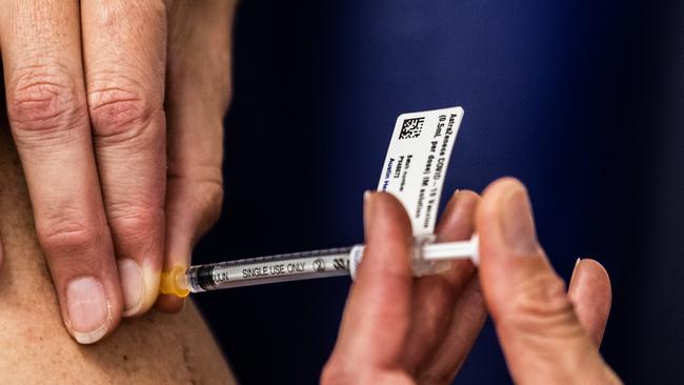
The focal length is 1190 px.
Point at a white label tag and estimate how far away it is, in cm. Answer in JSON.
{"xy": [420, 163], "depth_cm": 29.7}
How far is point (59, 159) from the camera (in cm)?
31.2
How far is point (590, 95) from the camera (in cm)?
42.8
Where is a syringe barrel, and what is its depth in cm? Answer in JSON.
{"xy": [267, 269], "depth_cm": 32.7}
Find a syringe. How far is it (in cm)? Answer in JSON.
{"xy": [305, 267], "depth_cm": 31.9}
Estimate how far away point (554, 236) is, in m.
0.437
